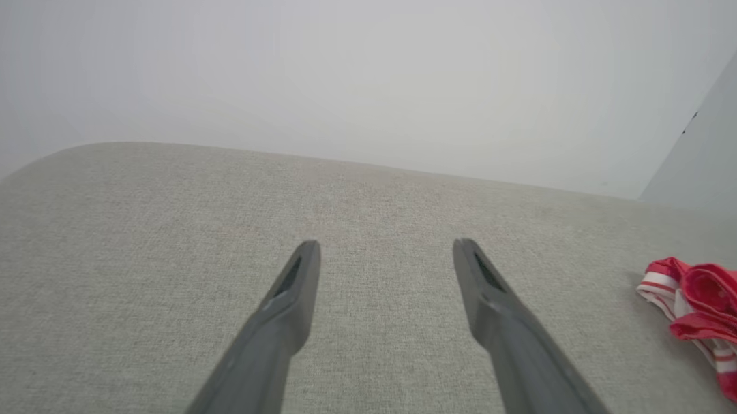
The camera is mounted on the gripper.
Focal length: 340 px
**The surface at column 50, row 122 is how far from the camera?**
0.541 m

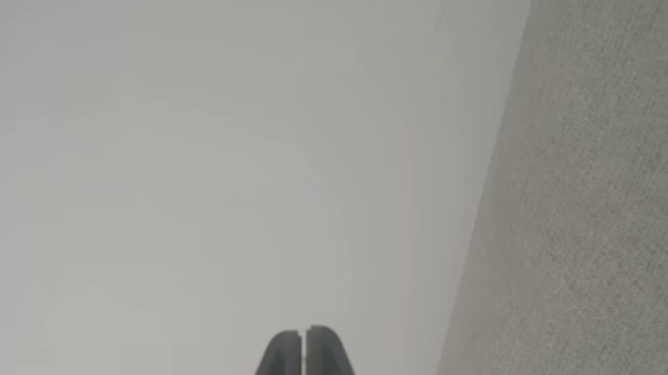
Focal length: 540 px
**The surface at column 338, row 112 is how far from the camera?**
0.599 m

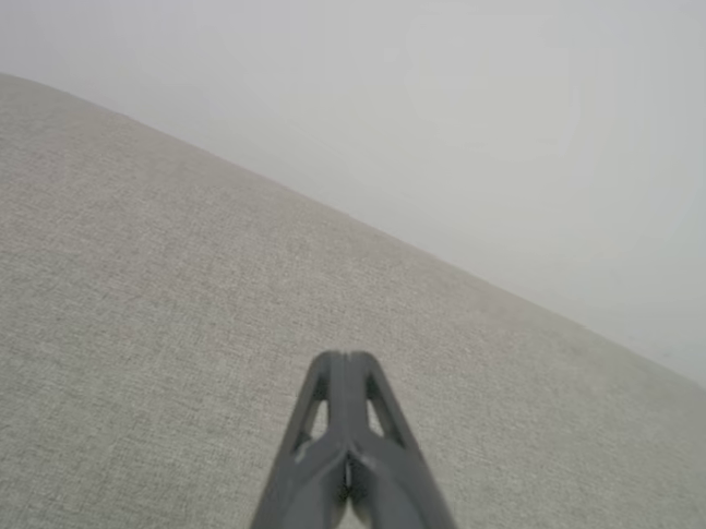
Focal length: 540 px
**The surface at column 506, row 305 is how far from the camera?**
0.477 m

